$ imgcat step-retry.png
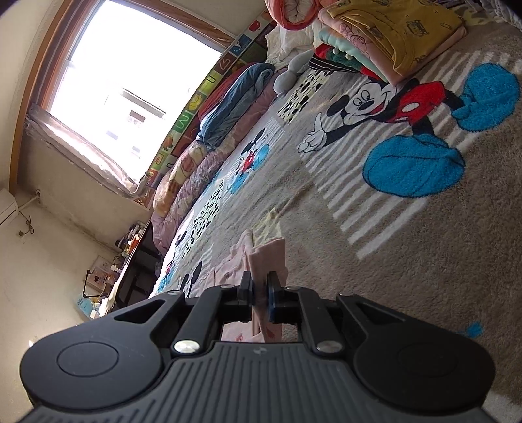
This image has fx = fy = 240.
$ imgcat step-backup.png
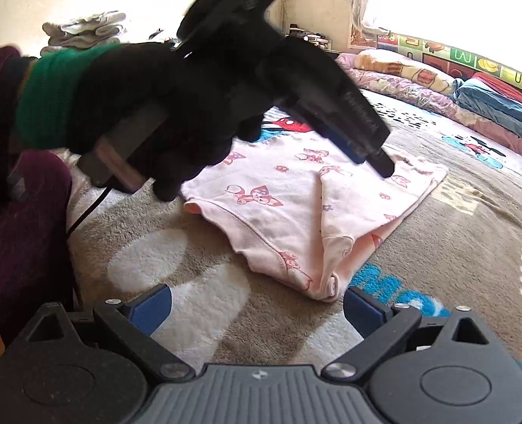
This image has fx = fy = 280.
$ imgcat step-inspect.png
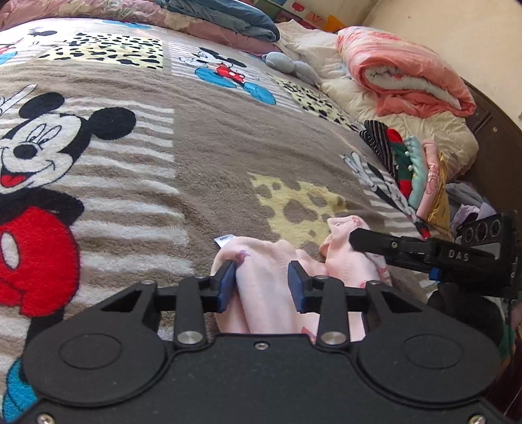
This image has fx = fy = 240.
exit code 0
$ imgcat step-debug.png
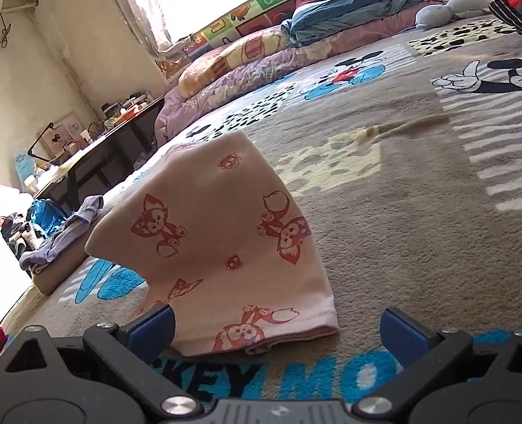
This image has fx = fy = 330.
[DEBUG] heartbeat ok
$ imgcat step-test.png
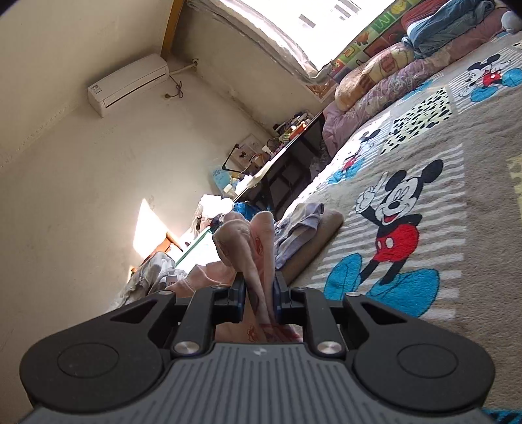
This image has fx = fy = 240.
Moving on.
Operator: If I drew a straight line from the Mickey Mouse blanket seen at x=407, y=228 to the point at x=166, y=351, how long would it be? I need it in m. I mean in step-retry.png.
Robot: 0.184 m
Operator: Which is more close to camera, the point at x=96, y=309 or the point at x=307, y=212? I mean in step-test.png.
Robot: the point at x=307, y=212
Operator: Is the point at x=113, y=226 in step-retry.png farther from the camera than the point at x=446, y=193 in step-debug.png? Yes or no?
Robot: yes
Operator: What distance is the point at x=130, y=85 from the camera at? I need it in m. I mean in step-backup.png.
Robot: 0.117 m
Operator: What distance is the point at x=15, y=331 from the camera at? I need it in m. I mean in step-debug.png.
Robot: 0.488 m
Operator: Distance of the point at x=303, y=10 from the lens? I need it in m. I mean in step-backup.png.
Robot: 1.933 m
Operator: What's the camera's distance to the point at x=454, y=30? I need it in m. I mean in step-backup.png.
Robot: 1.188 m
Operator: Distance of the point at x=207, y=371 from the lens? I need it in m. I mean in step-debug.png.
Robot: 0.198 m
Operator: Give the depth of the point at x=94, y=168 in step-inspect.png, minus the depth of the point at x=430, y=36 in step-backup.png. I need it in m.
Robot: -1.140 m
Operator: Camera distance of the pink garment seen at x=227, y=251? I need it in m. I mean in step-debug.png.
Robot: 0.254 m
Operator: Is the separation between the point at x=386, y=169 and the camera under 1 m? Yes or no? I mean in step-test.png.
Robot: yes
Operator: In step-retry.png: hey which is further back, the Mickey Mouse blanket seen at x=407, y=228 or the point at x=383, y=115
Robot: the point at x=383, y=115
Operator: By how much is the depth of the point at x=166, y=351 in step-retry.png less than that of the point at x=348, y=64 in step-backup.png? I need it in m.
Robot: 1.423 m
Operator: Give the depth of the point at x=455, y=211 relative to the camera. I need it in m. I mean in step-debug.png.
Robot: 0.194 m
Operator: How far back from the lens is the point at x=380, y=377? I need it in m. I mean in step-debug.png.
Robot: 0.136 m
